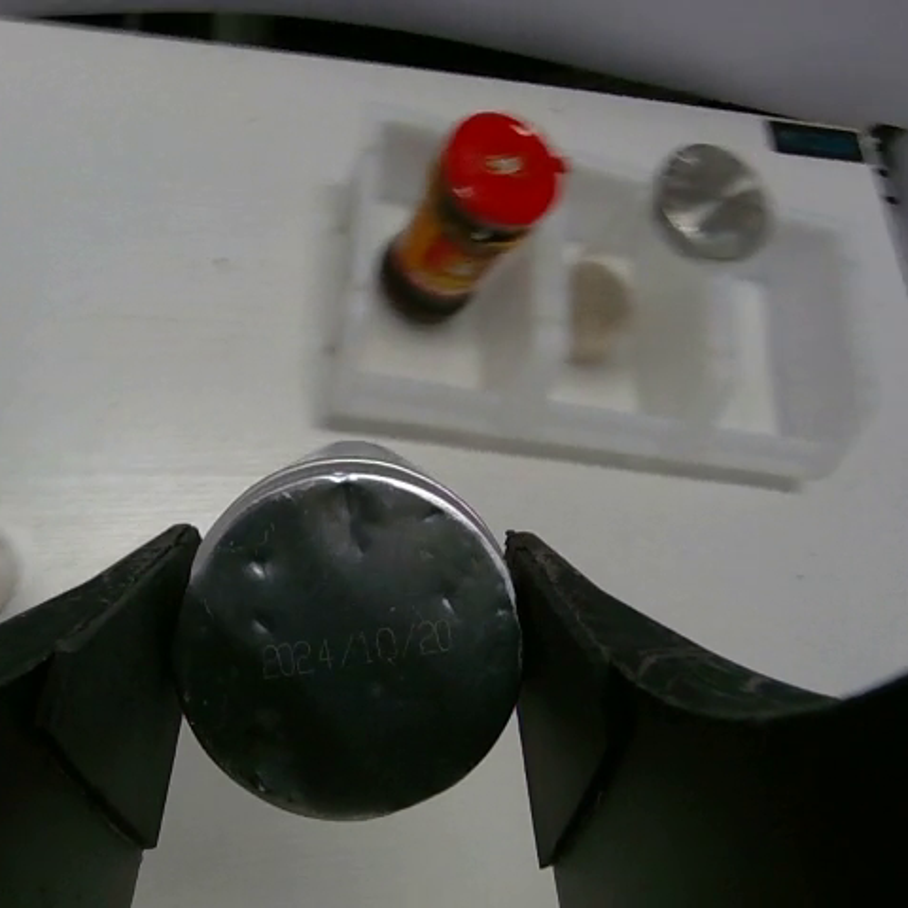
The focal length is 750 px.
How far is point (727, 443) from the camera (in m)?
0.495
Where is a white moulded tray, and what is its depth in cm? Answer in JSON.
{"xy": [698, 445], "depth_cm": 49.1}
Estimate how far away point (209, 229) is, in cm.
47.4
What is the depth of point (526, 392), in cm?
44.7
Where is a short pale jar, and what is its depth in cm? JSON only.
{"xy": [600, 309], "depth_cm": 50.4}
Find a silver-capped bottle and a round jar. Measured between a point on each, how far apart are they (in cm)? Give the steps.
Silver-capped bottle: at (710, 199), depth ~ 38.9 cm
Round jar: at (349, 651), depth ~ 11.4 cm
Difference across the image ~ 24.5 cm
Depth difference = 38.9 - 11.4 = 27.5 cm
Total distance = sqrt(difference across the image**2 + depth difference**2) = sqrt(24.5**2 + 27.5**2) = 36.8 cm
